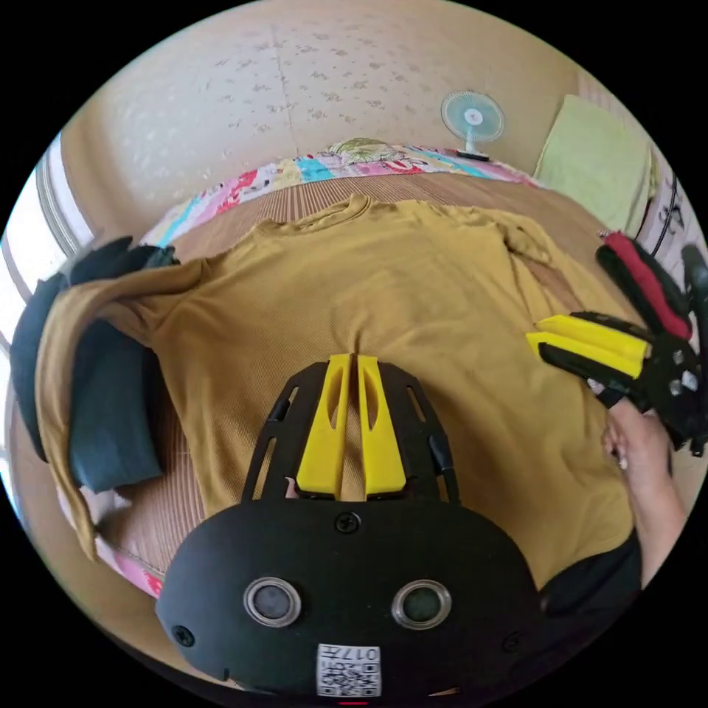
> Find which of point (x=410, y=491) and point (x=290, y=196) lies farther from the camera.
That would be point (x=290, y=196).
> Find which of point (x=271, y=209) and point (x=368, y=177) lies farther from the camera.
That would be point (x=368, y=177).
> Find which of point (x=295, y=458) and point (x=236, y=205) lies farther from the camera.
That would be point (x=236, y=205).
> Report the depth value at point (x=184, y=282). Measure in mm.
The camera is 233 mm from point (x=184, y=282).
